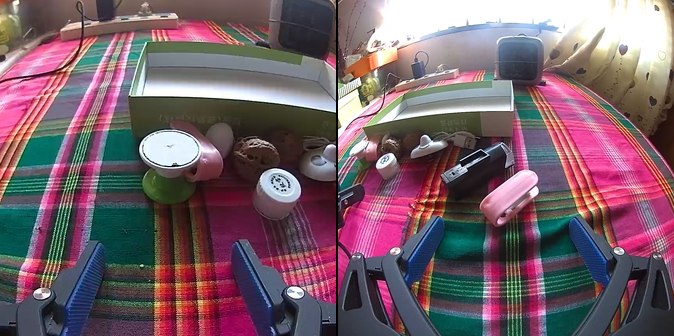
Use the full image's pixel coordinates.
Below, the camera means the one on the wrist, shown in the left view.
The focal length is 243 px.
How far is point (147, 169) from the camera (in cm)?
16.4
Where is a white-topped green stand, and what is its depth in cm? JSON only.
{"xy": [169, 167], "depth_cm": 12.0}
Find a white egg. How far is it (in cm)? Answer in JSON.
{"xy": [220, 138], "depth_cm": 15.5}
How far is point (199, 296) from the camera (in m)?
0.108
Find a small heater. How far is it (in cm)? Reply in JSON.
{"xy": [302, 20], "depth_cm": 28.4}
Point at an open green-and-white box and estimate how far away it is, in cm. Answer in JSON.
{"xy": [247, 112], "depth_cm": 16.1}
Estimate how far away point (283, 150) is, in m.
0.152
